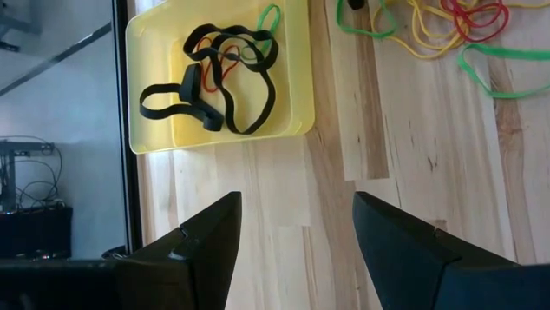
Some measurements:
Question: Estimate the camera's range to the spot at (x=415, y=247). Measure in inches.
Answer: From the lens, the spot at (x=415, y=247) is about 3 in away.

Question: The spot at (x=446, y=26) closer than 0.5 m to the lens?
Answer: Yes

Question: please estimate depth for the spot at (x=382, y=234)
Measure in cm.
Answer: The camera is separated from the spot at (x=382, y=234) by 8 cm.

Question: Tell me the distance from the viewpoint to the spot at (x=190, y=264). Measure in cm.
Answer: Measured from the camera, the spot at (x=190, y=264) is 6 cm away.

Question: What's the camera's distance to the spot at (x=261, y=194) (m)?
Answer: The z-distance from the camera to the spot at (x=261, y=194) is 0.35 m.

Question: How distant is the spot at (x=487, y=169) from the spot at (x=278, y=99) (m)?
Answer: Measured point to point, the spot at (x=278, y=99) and the spot at (x=487, y=169) are 0.22 m apart.

